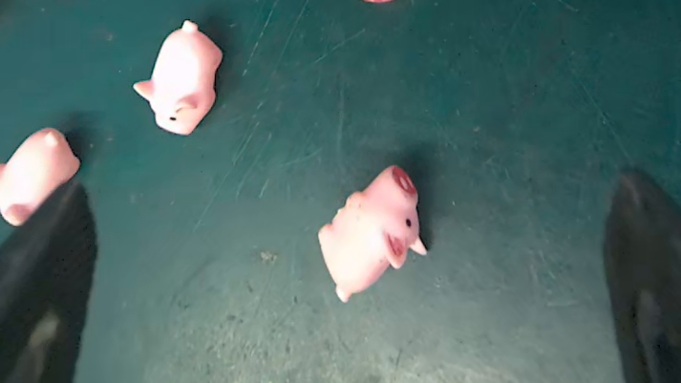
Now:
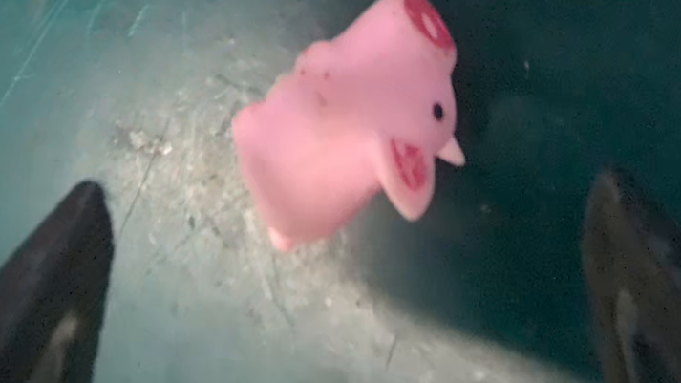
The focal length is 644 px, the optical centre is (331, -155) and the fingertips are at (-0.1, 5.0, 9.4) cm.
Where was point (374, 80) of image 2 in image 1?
[381, 208]
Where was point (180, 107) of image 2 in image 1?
[287, 236]
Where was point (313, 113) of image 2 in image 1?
[354, 226]
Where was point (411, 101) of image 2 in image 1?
[397, 218]
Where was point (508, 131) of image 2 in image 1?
[445, 236]
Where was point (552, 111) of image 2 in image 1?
[465, 224]
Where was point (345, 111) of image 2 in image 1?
[368, 225]
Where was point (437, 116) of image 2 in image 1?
[409, 225]
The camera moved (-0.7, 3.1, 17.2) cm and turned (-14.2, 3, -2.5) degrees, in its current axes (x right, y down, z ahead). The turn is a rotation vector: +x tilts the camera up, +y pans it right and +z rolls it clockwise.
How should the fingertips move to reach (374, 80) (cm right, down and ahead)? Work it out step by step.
Same point in image 1: (381, 208)
Lens distortion: small, but non-square pixels can throw off triangulation
Depth by eye ≈ 10.8 cm
Right of the camera ≈ 0.7 cm
Down from the camera ≈ 3.7 cm
From the fingertips = (right, down, depth) - fingertips = (0.7, 3.7, 10.8) - (-0.1, 5.0, 9.4) = (0.8, -1.3, 1.4) cm
If I closed now, would that point be between the fingertips? no
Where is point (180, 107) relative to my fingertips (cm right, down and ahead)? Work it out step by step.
Same point in image 1: (287, 236)
Lens distortion: small
With the camera's turn undone = (287, 236) rotated by (14.2, -3, 2.5) degrees = (247, 41)
Disparity in x = 247 - 180 = 67 px
Pixels from centre = 247 - 331 = -84 px
Depth = (focal length · move right - pixels from centre · move ahead) / disparity = (644 · (-0.7) - (-84) · 17.2) / 67 = (-450.8 - (-1444.8)) / 67 = 994 / 67 = 14.8 cm
Right of the camera ≈ -3.5 cm
Down from the camera ≈ 5.6 cm
From the fingertips = (right, down, depth) - fingertips = (-3.5, 5.6, 14.8) - (-0.1, 5.0, 9.4) = (-3.4, 0.6, 5.4) cm
If I closed now, would that point be between the fingertips? no
